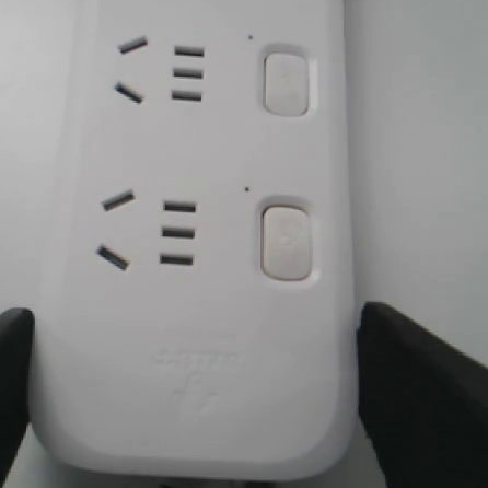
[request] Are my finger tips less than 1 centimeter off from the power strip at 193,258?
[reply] no
